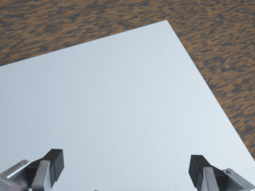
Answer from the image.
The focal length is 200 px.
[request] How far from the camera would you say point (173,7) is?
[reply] 1673 millimetres
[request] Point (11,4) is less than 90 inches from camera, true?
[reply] yep
